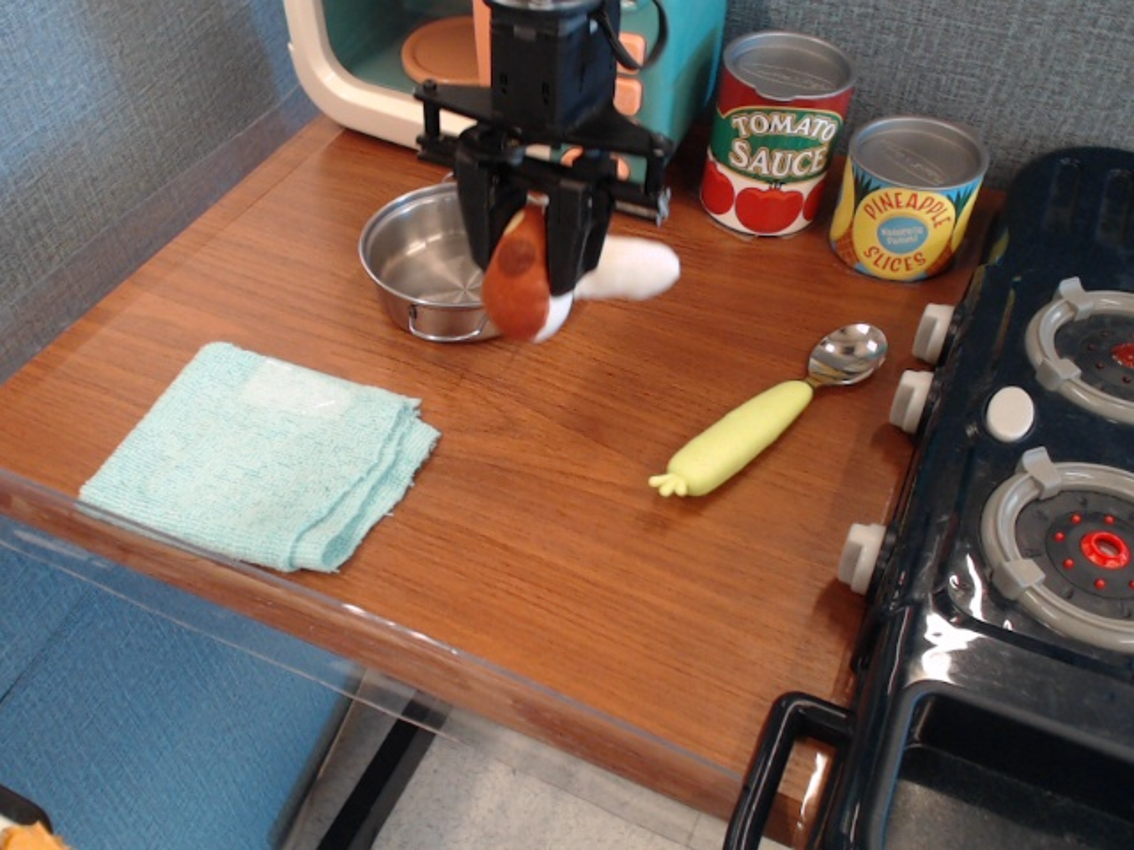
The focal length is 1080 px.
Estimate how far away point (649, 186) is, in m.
0.374
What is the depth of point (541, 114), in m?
0.369
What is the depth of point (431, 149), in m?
0.408
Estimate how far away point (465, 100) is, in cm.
39.2
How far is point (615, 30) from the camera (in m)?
0.382
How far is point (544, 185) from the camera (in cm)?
39.2
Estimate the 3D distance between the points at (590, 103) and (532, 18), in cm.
4.8
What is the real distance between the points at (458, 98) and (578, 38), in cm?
5.7
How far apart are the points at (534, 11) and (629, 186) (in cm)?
7.0
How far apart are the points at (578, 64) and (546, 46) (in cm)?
1.5
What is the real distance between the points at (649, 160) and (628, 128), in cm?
2.0
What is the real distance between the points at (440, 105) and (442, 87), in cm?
1.3
